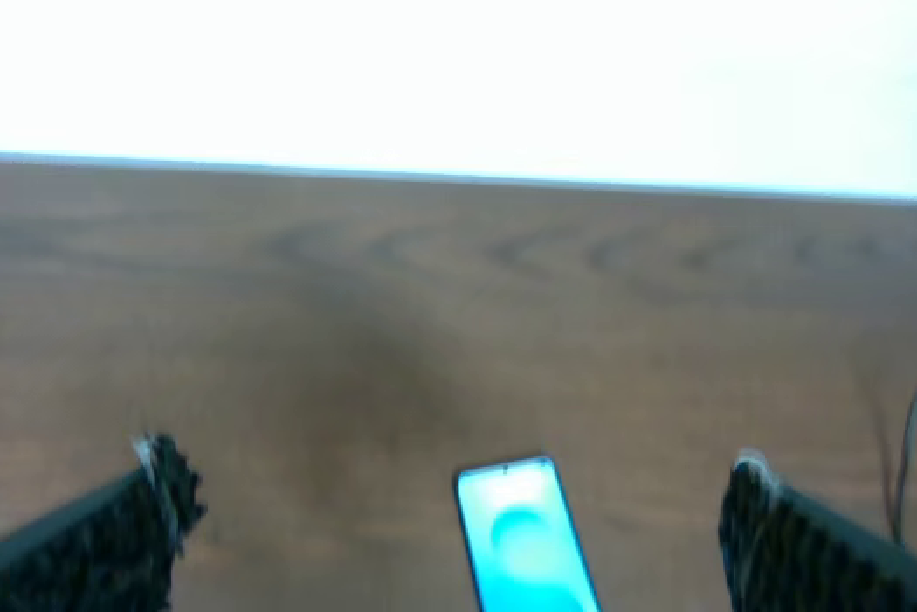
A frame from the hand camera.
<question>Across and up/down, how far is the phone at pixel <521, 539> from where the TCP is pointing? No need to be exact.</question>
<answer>4 centimetres to the right; 23 centimetres down</answer>
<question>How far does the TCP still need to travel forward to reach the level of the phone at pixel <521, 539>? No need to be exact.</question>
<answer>19 centimetres</answer>
